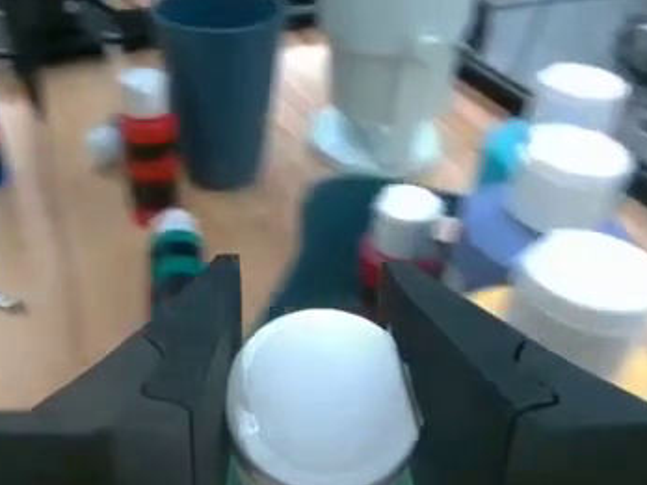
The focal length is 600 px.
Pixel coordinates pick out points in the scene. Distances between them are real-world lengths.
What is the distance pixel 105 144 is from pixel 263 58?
142mm

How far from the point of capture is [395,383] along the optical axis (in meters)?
0.09

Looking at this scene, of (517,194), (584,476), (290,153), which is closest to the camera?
(584,476)

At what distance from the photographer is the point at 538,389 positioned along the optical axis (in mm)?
66

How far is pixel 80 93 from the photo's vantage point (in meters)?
0.52

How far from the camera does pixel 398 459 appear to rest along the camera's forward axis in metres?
0.08

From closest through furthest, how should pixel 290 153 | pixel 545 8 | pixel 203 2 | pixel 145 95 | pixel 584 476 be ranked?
pixel 584 476
pixel 145 95
pixel 203 2
pixel 290 153
pixel 545 8

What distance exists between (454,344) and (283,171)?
381 millimetres

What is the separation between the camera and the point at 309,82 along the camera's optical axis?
1.862ft

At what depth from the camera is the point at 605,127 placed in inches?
8.12

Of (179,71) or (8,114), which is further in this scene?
(8,114)

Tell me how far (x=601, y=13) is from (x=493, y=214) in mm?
3646

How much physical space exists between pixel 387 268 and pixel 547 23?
3.48 m

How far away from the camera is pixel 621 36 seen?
2.89m

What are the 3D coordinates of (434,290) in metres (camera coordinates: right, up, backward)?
(0.016, -0.007, -0.093)

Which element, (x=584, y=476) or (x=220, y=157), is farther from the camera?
(x=220, y=157)

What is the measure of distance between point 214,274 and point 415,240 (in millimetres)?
161

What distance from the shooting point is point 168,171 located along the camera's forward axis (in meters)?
0.37

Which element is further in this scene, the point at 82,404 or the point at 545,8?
the point at 545,8

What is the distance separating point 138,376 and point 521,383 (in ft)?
0.13

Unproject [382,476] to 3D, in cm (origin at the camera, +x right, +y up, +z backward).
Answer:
(0.7, -3.0, -8.0)

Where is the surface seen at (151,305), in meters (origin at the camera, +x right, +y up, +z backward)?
(-0.097, -0.035, -0.334)

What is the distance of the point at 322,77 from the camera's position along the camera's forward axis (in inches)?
22.85
